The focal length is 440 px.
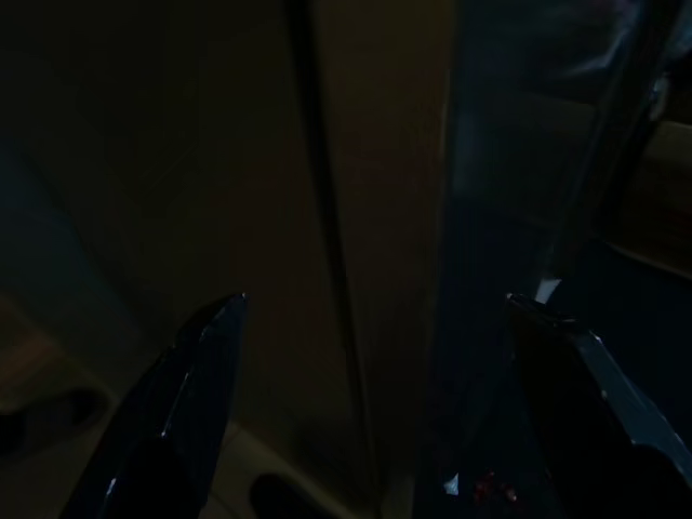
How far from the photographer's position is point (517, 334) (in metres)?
0.099

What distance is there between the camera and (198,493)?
0.241 ft

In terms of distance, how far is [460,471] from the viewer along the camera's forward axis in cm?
80.5

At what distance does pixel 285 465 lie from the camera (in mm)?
824

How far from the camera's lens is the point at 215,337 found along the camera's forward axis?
8.8 centimetres

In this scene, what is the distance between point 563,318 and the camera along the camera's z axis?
0.088 meters

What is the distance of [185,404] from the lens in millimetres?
71

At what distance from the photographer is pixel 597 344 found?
0.078 meters

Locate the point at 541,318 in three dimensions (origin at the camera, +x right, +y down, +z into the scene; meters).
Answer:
(0.040, 0.012, 0.089)

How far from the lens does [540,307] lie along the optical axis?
9.5 centimetres

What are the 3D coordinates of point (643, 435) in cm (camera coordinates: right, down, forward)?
(4.4, 2.6, 6.4)
